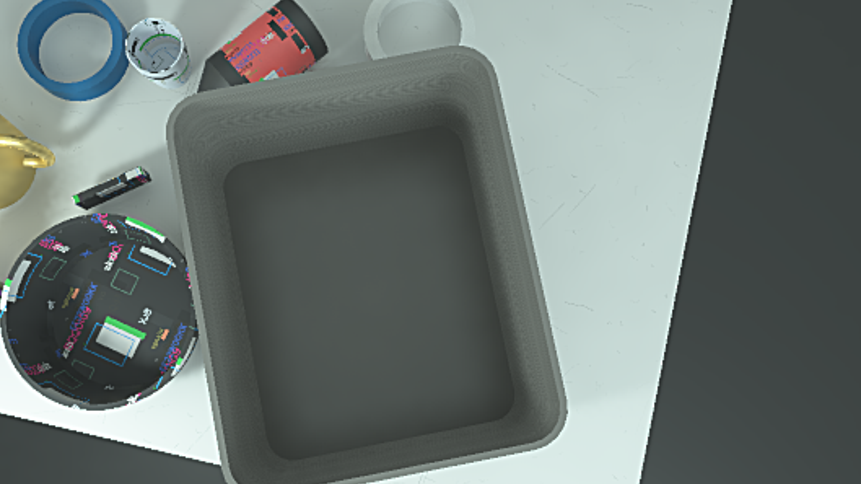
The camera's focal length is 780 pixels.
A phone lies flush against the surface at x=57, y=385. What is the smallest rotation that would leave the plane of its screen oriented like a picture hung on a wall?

8 deg

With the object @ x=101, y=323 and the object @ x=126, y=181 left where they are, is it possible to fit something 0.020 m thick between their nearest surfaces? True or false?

true

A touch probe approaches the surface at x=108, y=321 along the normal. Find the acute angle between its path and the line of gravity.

0 deg

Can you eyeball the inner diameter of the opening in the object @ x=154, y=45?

0.046 m

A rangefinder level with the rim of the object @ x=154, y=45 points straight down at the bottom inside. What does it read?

0.053 m

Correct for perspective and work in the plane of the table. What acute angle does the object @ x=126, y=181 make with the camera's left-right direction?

25 deg

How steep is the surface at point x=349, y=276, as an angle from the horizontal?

0 deg

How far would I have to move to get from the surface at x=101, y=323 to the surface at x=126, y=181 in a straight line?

0.126 m

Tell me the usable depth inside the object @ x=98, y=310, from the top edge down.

0.062 m

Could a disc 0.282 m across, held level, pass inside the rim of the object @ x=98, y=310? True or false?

false

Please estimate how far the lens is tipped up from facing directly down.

9 deg

